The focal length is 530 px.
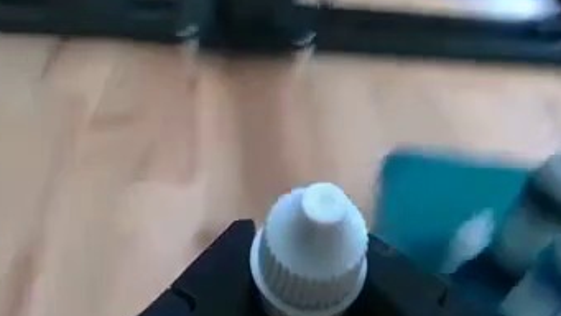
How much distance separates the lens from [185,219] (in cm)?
33.6

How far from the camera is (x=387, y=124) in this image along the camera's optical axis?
0.445 meters

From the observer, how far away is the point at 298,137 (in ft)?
1.360

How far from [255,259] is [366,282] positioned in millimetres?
17

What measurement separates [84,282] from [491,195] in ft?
0.803

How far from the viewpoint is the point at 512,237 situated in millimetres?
315

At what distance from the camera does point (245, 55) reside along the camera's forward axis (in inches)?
19.38

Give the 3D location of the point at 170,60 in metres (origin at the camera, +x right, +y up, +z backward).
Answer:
(-0.098, 0.087, -0.467)

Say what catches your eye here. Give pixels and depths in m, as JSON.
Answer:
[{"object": "white-capped food coloring bottle", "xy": [311, 252], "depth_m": 0.077}]

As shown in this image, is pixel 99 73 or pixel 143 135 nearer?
pixel 143 135

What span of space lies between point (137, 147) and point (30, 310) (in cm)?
14.0

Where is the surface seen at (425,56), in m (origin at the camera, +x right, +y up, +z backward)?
(0.141, 0.100, -0.534)

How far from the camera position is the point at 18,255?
296 millimetres

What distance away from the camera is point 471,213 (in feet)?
1.125

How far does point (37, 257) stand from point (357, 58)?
341 millimetres

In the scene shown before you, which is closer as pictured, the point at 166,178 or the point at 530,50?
the point at 166,178

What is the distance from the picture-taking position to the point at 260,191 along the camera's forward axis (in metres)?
0.364

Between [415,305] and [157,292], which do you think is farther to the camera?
[157,292]
